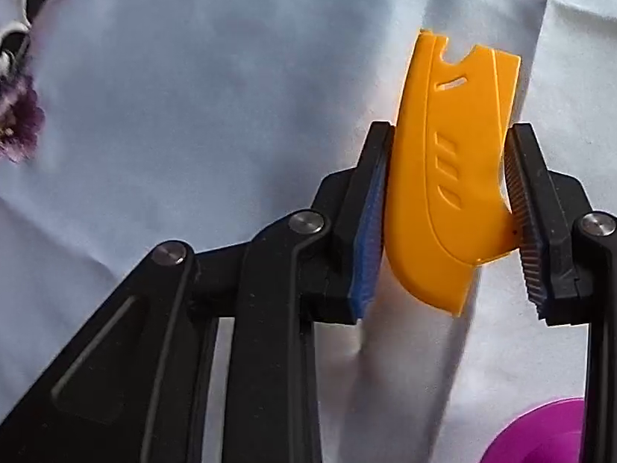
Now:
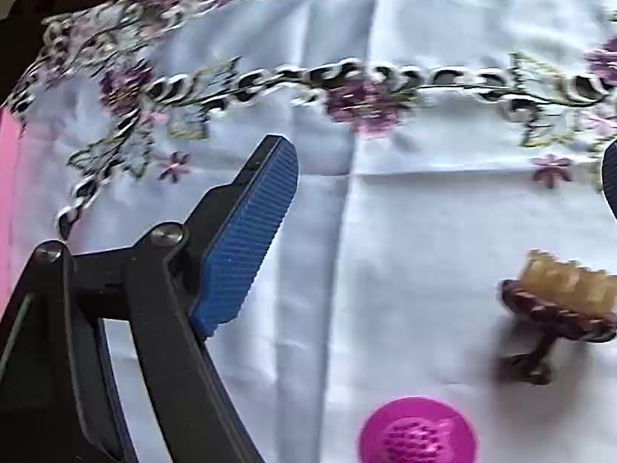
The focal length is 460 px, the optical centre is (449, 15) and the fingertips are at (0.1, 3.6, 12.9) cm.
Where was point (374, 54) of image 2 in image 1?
out of view
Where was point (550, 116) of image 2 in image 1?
out of view
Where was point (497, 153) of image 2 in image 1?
out of view
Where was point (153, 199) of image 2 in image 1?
out of view
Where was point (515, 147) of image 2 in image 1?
out of view
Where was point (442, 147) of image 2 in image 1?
out of view
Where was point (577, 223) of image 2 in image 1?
out of view
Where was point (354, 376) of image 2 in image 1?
[499, 358]
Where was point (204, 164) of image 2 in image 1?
out of view
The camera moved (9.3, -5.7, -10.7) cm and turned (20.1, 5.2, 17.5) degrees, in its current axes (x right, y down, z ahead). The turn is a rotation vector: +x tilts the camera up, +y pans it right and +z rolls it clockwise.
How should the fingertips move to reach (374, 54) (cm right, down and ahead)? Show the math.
Same point in image 1: out of view, so can't triangulate
Depth by eye ≈ 37.3 cm
Right of the camera = (x − centre x) × depth / focal length = (374 − 449) × 37.3 / 460 = -6.1 cm
Down from the camera = (y − centre y) × depth / focal length = (54 − 15) × 37.3 / 460 = 3.2 cm
Offset = (right, down, depth) − fingertips = (-6.1, 3.2, 37.3) − (0.1, 3.6, 12.9) = (-6.2, -0.4, 24.4) cm
Would the fingertips close on that exact spot? no
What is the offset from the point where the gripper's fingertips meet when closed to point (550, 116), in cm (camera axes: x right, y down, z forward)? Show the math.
Same point in image 1: out of view, so can't triangulate
Depth by eye ≈ 32.4 cm
Right of the camera ≈ 7.4 cm
Down from the camera ≈ 7.4 cm
Offset = (right, down, depth) − fingertips = (7.4, 7.4, 32.4) − (0.1, 3.6, 12.9) = (7.3, 3.8, 19.5) cm
Would the fingertips close on that exact spot? no
